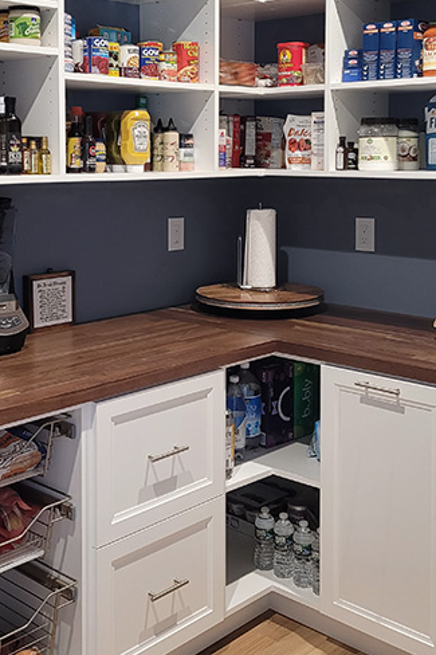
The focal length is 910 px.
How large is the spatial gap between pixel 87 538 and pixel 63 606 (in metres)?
0.20

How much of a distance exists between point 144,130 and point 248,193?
32.6 inches

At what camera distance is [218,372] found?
8.10ft

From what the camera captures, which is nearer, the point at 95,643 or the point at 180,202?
the point at 95,643

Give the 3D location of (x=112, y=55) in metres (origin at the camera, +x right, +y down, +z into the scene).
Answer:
(-0.30, -0.77, 2.60)

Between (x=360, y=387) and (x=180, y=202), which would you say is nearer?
(x=360, y=387)

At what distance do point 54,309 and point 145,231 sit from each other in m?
0.46

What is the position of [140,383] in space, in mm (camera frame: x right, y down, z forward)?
(-190, 136, 2244)

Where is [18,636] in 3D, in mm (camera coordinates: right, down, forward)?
(-523, 810, 2423)

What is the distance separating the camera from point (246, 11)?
311 centimetres

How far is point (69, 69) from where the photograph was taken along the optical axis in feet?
8.17

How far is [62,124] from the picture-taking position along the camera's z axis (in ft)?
7.76

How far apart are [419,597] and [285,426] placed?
0.77 metres

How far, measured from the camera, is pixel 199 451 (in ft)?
8.09

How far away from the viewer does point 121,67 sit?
263 centimetres

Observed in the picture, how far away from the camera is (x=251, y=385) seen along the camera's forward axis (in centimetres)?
288

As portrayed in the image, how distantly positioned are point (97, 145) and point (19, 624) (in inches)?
51.8

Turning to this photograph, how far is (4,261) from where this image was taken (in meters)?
2.52

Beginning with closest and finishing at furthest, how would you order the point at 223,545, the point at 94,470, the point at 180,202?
the point at 94,470
the point at 223,545
the point at 180,202

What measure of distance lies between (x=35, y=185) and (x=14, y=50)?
0.50 meters

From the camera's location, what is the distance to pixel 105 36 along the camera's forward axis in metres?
2.62

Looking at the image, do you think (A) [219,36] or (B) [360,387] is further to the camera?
(A) [219,36]

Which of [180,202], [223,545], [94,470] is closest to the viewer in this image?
[94,470]
